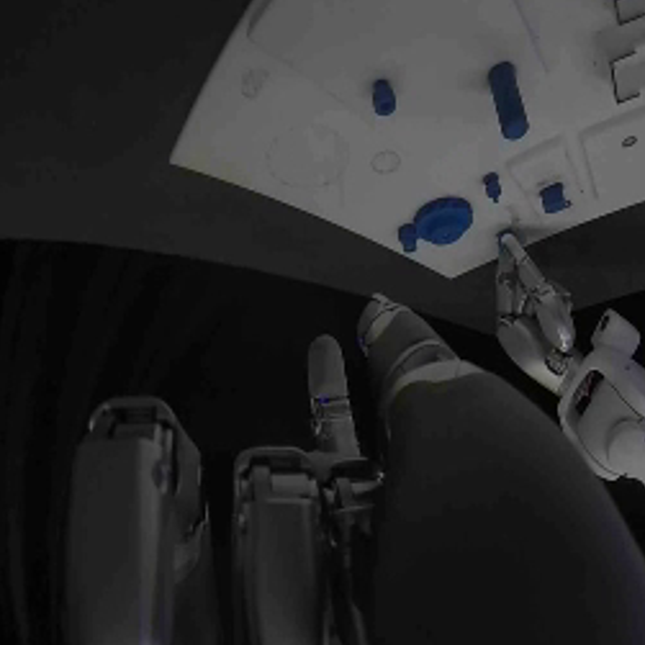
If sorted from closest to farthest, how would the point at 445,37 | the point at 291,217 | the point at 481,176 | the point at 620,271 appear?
1. the point at 445,37
2. the point at 481,176
3. the point at 291,217
4. the point at 620,271

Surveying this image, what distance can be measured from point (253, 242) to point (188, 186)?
4.04 inches

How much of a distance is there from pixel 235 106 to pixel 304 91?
45mm

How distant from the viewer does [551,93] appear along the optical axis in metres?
0.196

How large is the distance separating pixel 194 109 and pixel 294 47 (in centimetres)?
8.0

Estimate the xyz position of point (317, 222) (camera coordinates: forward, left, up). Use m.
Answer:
(0.356, 0.007, 0.082)

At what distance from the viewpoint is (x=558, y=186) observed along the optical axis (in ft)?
0.898

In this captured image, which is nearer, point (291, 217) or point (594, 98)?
point (594, 98)

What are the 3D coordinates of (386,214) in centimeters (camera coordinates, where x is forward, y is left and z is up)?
(34.3, -6.2, 8.8)

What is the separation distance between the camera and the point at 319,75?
188mm

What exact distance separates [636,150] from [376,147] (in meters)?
0.231

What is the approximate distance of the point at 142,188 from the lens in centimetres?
27.3

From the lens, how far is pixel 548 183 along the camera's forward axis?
27.5cm

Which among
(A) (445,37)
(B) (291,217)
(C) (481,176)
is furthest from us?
(B) (291,217)

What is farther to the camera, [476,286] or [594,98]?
[476,286]

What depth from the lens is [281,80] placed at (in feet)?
0.669

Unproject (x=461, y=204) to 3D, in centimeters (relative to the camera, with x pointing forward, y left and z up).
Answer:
(31.8, -13.1, 9.8)

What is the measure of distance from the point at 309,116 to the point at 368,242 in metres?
0.185

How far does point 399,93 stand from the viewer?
19.9 centimetres

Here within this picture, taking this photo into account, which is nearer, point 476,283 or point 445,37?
point 445,37

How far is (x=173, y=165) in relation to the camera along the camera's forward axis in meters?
0.261

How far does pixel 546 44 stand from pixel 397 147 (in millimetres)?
125

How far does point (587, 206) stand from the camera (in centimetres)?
30.6
